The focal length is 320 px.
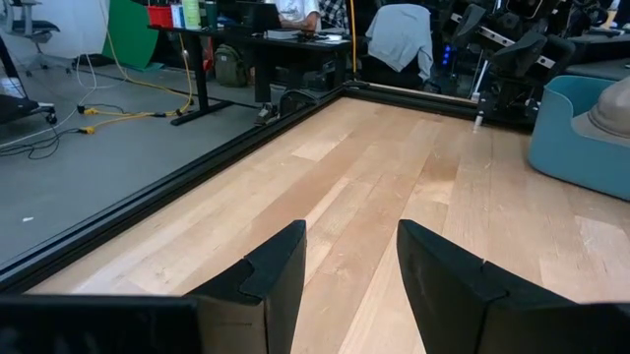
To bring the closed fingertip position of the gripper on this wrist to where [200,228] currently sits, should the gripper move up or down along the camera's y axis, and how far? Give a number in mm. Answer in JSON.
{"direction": "down", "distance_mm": 31}

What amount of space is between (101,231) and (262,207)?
0.520 feet

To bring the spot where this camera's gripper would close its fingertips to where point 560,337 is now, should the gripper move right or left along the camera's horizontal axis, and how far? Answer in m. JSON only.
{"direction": "right", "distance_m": 0.021}

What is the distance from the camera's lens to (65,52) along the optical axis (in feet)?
13.428

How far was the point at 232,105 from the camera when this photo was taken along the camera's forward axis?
3.362 meters

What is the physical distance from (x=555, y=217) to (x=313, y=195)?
0.295 metres

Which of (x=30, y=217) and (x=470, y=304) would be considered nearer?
(x=470, y=304)

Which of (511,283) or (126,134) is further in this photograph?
(126,134)

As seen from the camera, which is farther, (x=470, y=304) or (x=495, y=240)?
(x=495, y=240)

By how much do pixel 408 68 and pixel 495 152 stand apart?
272.8 cm

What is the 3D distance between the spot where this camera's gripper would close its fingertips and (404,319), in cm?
17.5

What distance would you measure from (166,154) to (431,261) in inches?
100.13

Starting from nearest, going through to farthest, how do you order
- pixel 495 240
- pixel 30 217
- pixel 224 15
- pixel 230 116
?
pixel 495 240, pixel 30 217, pixel 224 15, pixel 230 116

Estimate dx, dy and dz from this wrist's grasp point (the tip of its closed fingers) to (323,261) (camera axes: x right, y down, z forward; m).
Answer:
(-0.005, 0.057, 0.190)

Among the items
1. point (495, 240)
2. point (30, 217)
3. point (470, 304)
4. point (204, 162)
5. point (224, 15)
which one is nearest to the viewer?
point (470, 304)

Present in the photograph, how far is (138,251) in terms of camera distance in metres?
0.294

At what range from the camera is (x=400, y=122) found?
65.0 cm

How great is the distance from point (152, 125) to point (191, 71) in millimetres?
1090

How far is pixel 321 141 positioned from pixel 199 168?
21.4 cm

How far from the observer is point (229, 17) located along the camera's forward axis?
8.485 ft

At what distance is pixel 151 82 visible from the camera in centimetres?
386.6

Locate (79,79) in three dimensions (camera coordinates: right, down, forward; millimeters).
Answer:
(-2884, -1224, 3808)

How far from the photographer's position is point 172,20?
2.369 meters

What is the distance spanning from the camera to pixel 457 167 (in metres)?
0.489

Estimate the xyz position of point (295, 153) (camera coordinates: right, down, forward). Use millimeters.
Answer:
(-34, -41, 498)

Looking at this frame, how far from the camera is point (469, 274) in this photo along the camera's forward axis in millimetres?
67

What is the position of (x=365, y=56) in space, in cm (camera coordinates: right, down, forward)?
(45.2, -117.4, 301.1)
